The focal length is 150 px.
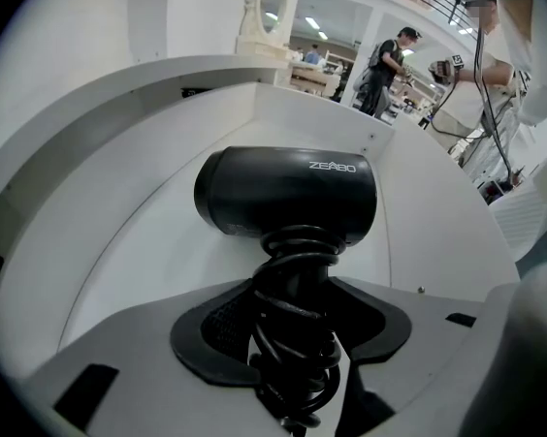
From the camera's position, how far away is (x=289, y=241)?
9.3 cm

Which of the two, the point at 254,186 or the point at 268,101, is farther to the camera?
the point at 268,101

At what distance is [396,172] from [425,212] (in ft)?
0.32

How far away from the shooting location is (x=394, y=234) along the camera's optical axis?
0.474ft

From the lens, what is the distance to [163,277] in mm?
109

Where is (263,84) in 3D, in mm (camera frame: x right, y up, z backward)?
(-27, 265, -227)

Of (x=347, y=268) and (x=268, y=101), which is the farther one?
(x=268, y=101)

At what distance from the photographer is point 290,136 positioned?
0.841 ft

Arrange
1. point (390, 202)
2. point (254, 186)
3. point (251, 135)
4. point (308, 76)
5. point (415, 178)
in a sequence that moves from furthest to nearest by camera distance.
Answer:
point (308, 76), point (251, 135), point (390, 202), point (415, 178), point (254, 186)

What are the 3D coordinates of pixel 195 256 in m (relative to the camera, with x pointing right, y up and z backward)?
(-0.070, -0.034, -0.123)

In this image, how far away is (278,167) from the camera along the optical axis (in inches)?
3.43

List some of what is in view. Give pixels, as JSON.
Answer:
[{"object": "cord-wound handle", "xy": [295, 349]}, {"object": "drawer floor", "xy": [150, 252]}]

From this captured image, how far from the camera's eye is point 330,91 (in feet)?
2.50

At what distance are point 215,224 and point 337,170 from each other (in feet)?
0.31

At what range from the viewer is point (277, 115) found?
0.26 m

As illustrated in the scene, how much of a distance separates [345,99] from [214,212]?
190.11 inches

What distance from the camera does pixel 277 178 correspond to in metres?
0.09

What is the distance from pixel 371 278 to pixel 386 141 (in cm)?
25.9
